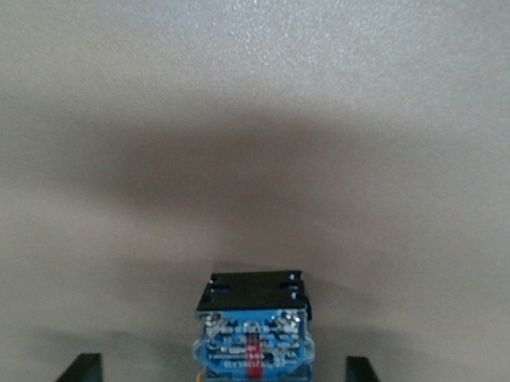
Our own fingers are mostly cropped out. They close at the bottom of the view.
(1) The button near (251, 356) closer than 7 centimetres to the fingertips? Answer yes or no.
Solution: Yes.
